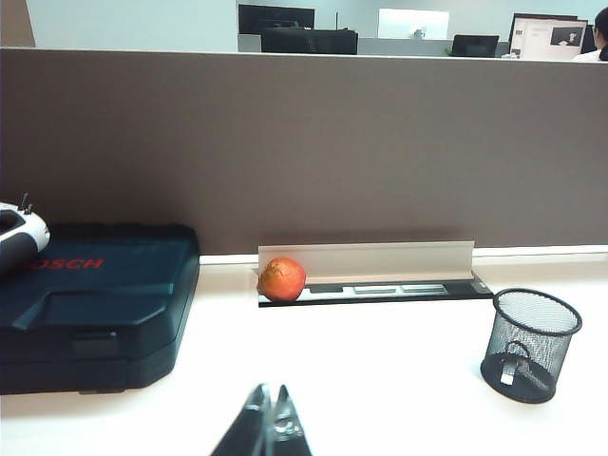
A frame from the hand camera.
Would the black basket at x=520, y=366 survive a crop that discards the right half of the image?
no

If this picture were projected onto a translucent screen, which side would the Bosch case at x=93, y=313 be on for someone watching from behind it: right or left?
right

